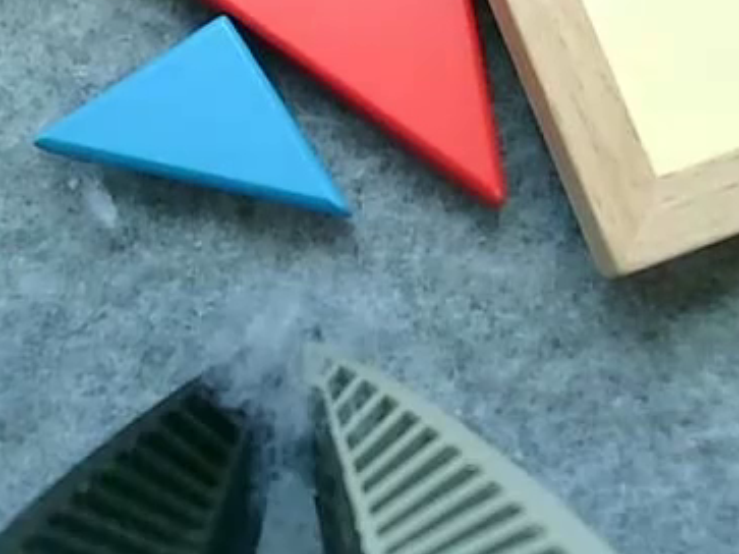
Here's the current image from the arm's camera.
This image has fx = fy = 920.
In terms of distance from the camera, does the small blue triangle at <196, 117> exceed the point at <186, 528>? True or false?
true
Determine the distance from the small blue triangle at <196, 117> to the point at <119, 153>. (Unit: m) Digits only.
0.012
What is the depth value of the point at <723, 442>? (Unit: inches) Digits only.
5.2
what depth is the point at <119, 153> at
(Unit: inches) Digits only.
5.1
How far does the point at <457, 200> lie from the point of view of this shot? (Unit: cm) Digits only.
13.6
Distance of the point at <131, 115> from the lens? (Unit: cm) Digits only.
13.0
